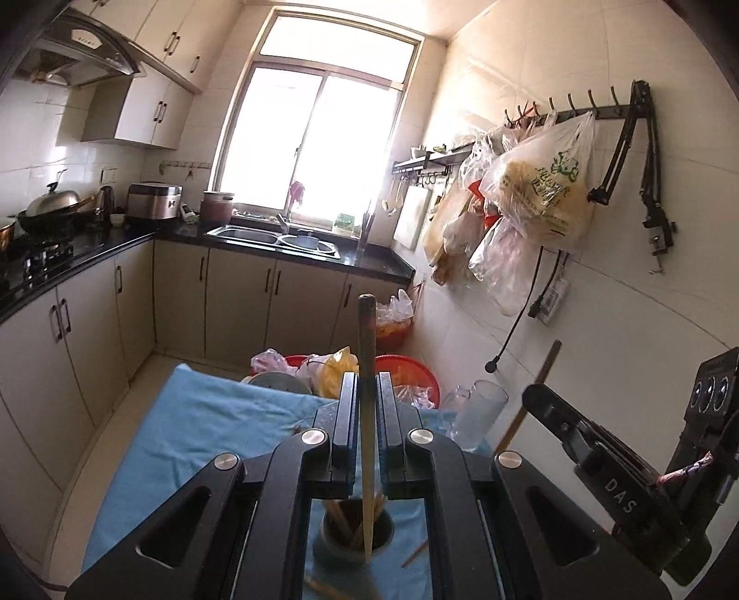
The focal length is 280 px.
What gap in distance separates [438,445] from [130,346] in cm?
160.8

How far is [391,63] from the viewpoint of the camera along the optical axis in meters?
1.517

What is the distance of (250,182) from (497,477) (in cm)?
208.3

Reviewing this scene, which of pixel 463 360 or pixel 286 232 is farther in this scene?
pixel 286 232

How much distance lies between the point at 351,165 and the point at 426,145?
53.3cm

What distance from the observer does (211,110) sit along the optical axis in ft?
4.463

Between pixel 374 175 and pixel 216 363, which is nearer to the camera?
pixel 216 363

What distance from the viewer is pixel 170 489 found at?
26.7 cm

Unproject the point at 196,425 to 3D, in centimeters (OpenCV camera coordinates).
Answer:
(-29.7, 20.5, 39.6)

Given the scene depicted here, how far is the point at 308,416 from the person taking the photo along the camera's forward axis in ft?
1.700

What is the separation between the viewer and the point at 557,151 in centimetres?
42.8

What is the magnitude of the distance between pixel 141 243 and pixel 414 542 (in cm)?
153.7

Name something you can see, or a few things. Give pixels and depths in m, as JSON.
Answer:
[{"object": "round holder cup", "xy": [353, 537], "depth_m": 0.244}]

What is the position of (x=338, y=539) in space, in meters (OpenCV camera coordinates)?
(-0.032, 0.253, 0.232)

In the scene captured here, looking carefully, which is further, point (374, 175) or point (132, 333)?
point (374, 175)

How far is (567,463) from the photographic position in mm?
428

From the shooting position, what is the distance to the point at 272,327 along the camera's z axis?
147.9 cm

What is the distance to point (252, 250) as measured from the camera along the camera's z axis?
4.270 ft
